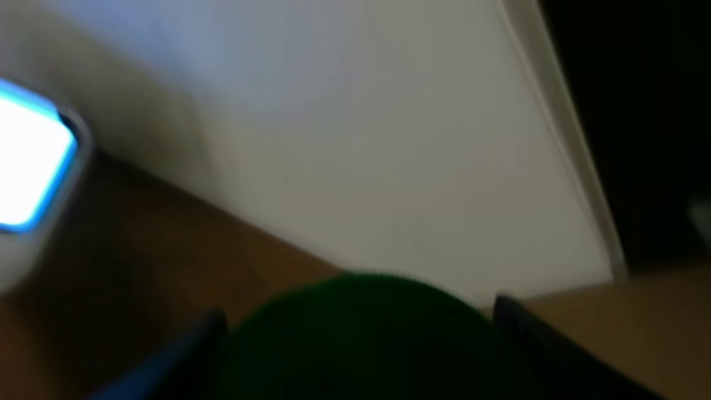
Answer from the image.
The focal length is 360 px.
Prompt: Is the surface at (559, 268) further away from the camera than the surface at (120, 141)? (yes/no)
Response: Yes.

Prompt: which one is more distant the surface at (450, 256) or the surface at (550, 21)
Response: The surface at (450, 256), by depth.

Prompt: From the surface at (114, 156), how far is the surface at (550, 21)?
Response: My estimate is 40.8 centimeters.

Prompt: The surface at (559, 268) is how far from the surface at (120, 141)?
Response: About 68.5 centimeters.

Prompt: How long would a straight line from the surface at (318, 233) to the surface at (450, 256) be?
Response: I get 22.3 centimeters.

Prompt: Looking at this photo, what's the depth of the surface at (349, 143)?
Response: Maybe 36.6 centimeters.

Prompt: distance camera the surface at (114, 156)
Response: The depth is 35.4 centimeters.

